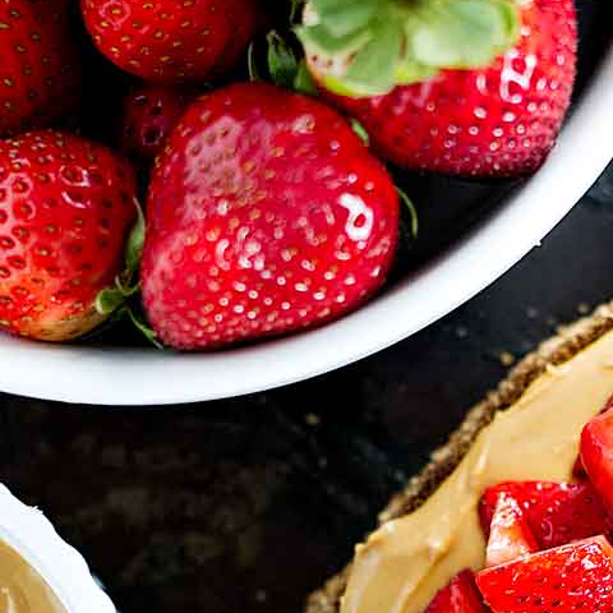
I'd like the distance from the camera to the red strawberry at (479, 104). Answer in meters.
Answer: 0.334m
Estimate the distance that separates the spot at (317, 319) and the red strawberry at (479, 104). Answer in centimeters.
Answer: 4.2cm
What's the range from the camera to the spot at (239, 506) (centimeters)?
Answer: 47.4cm
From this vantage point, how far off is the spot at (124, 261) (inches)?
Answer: 14.1in
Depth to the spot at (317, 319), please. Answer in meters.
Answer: 0.352m
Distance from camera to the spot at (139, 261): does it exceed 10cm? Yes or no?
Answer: Yes
